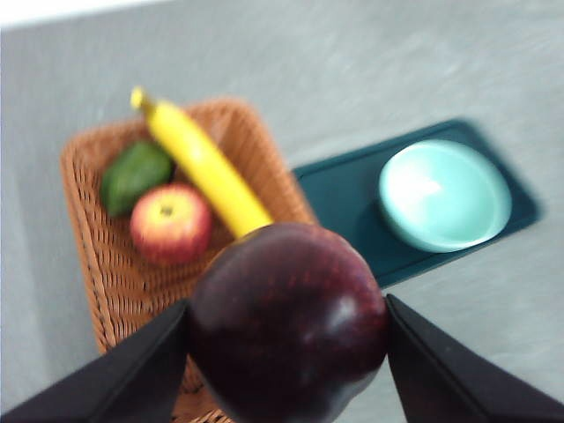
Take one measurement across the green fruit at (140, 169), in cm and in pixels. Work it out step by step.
Actual size ≈ 7.3 cm
Edges: (102, 201), (163, 151)
Apparent size = sqrt((163 - 102)^2 + (201 - 151)^2) = 79 px
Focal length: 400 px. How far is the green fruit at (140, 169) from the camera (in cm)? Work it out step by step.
Distance from the camera = focal length * actual size / apparent size = 400 * 7.3 / 79 = 37.0 cm
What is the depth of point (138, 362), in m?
0.087
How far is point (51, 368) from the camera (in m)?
0.344
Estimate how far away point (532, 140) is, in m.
0.521
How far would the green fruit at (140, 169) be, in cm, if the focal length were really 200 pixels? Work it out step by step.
Distance from the camera = focal length * actual size / apparent size = 200 * 7.3 / 79 = 18.5 cm
